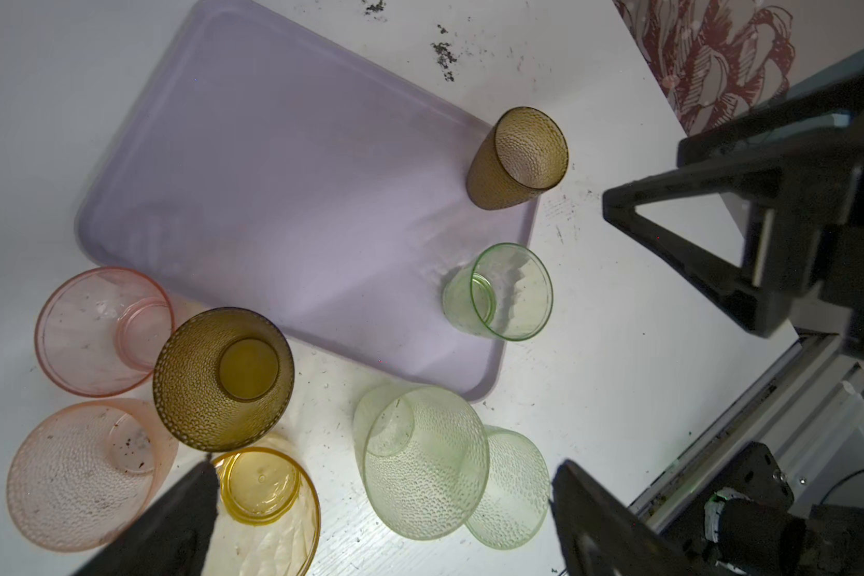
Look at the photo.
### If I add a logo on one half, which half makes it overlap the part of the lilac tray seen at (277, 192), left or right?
Left

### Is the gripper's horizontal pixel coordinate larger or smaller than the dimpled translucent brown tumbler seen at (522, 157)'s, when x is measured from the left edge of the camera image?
Smaller

